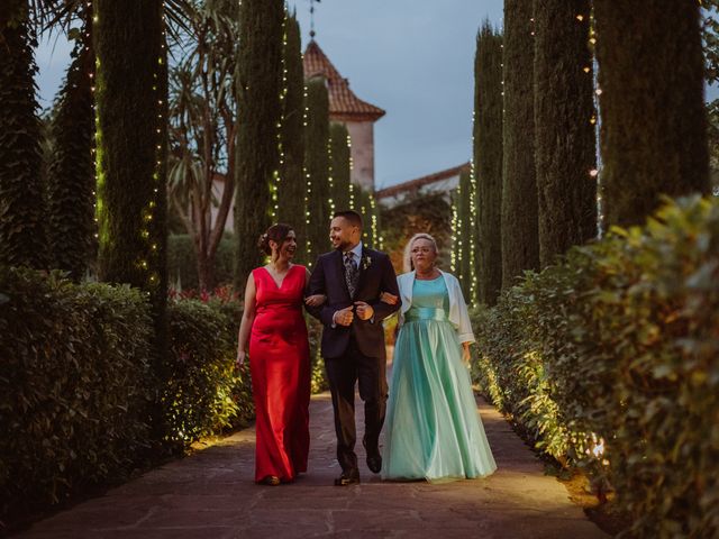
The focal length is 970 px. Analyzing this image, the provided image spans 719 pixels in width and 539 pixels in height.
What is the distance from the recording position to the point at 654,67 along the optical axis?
473 centimetres

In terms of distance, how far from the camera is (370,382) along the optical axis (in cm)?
750

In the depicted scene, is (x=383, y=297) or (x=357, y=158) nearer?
(x=383, y=297)

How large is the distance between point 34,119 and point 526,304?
6.41 m

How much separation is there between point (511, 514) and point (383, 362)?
1.99 metres

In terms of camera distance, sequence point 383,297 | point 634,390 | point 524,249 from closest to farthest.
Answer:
point 634,390 < point 383,297 < point 524,249

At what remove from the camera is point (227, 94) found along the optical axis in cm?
2691

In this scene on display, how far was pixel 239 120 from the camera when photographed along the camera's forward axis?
1438 centimetres

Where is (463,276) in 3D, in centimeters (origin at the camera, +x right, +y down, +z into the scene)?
(331, 23, 3081)

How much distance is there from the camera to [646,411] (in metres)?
3.73

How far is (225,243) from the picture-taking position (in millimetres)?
41625

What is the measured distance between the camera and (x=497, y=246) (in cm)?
1870

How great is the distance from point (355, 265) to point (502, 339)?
383cm

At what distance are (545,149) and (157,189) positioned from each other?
12.2ft

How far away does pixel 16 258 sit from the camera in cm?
1086

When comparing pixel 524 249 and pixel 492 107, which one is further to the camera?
pixel 492 107

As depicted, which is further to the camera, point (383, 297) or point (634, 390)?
point (383, 297)

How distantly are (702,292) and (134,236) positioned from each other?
21.4 feet

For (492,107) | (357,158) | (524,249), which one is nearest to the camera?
(524,249)

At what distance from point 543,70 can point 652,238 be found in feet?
20.2

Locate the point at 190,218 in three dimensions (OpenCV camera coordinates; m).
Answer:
(-5.54, -1.67, 31.66)

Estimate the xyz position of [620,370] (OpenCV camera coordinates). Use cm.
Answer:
(115, 44, 426)

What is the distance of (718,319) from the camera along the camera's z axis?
9.70ft
